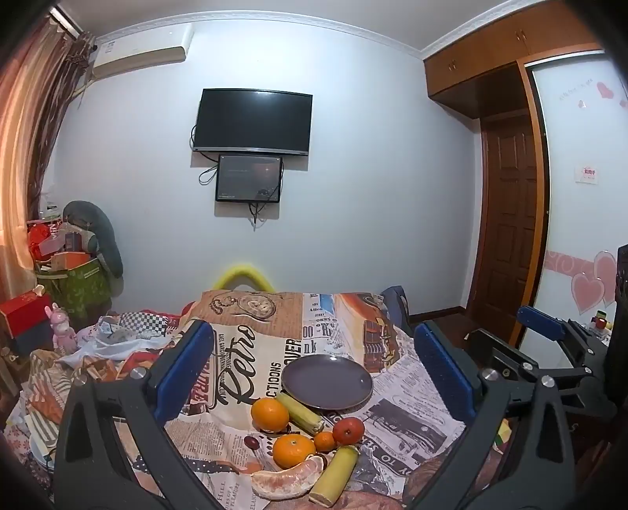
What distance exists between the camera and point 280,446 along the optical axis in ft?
0.86

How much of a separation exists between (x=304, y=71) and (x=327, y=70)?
0.18 m

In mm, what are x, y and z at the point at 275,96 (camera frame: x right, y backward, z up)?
(-250, -1297, 1001)

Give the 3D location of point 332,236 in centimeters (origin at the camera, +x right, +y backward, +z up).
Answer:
(12.4, -164.5, 11.3)

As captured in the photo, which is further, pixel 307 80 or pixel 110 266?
pixel 307 80

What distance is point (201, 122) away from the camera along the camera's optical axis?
120.7cm

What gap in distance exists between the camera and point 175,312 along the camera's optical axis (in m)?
1.43

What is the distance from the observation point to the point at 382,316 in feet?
2.62

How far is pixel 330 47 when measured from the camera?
4.453 feet

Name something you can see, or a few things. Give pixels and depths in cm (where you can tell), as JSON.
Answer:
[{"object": "pink toy", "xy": [63, 330]}, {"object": "small tangerine", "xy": [325, 440], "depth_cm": 29.0}, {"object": "dark grape", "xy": [252, 442], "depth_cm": 28.3}, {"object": "green bag", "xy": [79, 283]}, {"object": "dark purple plate", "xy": [327, 381], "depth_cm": 47.4}, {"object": "tablecloth", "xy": [243, 353], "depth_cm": 53.3}]

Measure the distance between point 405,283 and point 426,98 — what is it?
1652 millimetres

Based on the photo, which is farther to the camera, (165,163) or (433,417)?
(165,163)

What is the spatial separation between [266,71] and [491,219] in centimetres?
226.4

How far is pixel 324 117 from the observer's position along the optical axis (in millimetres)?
1474

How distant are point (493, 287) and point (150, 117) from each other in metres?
3.11

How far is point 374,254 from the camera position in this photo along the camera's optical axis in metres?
1.76

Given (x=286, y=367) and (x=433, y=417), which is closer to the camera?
(x=433, y=417)

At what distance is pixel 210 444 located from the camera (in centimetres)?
25.3
